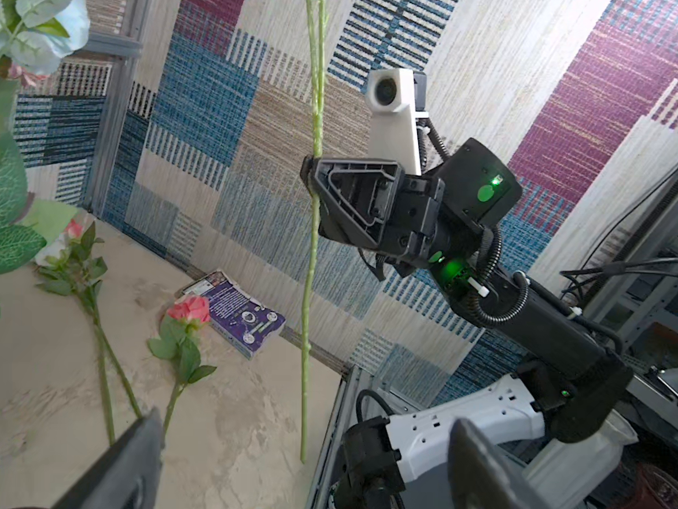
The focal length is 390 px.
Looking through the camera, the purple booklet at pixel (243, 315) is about eighty-one centimetres away.
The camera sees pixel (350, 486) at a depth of fifty-three centimetres.
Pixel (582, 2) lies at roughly fifty-nine centimetres from the camera.
